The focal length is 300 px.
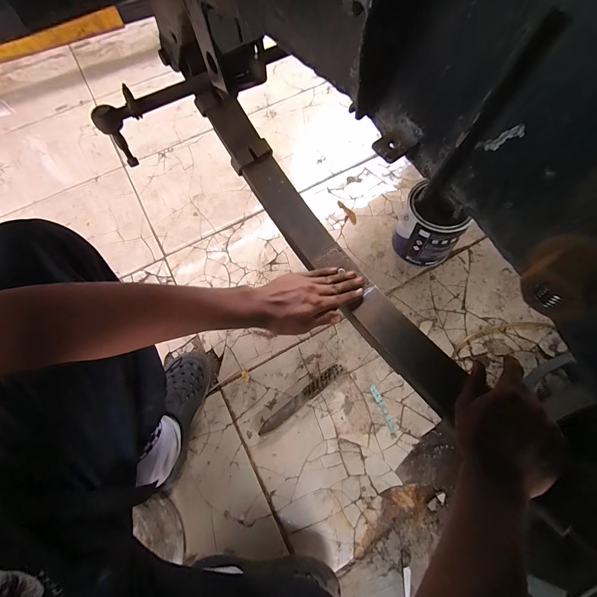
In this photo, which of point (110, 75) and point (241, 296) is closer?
point (241, 296)

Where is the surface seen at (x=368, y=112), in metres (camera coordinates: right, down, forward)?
(0.050, -0.133, 0.215)

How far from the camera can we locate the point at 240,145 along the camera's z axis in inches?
21.01

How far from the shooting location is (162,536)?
1.655 feet

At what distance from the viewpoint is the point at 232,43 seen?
355 millimetres

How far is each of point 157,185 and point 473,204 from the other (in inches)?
37.72

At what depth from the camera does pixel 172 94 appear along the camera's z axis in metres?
0.490

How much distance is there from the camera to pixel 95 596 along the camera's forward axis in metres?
0.322

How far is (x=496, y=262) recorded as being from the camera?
74.7 cm

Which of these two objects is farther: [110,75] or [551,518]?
[110,75]

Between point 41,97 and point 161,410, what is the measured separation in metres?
1.243

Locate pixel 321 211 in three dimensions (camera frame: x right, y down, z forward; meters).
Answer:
(0.066, -0.251, 0.865)

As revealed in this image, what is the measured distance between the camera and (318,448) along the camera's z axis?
618 mm

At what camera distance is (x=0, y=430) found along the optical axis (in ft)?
1.107

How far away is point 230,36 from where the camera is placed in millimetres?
347

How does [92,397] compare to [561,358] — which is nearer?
[92,397]

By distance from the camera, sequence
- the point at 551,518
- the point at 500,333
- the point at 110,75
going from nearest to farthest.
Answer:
the point at 551,518, the point at 500,333, the point at 110,75

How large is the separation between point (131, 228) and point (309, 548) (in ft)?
2.865

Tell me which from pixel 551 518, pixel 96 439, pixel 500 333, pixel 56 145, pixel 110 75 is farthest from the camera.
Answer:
pixel 110 75

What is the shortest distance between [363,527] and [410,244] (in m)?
0.592

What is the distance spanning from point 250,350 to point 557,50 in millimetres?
668

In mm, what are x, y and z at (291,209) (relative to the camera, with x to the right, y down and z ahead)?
(-12, -158, 532)

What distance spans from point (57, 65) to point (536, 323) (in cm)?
177.2
